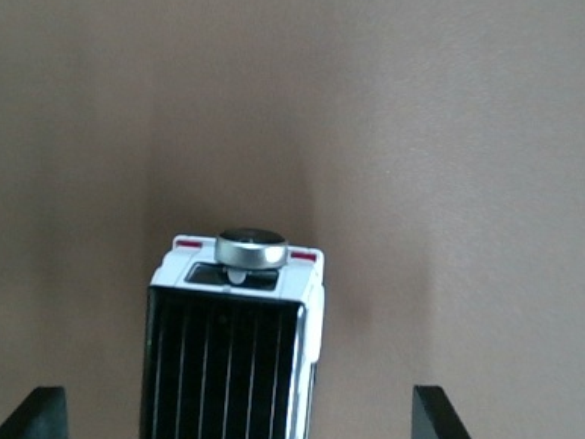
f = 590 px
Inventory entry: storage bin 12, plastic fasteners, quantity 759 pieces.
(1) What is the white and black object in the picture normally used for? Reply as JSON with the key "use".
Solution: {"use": "playing with or displaying as a toy"}
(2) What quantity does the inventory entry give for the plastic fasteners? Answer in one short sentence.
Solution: The entry gives a quantity of 759 pieces.
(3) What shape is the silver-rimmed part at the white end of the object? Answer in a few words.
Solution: Round, like a disc
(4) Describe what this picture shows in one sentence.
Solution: A white toy vehicle with a ridged black top and a silver and black part on its end sits on a plain brownish surface, with two dark gripper tips at the bottom corners.
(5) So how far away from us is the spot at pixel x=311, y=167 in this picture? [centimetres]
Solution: 20 centimetres.
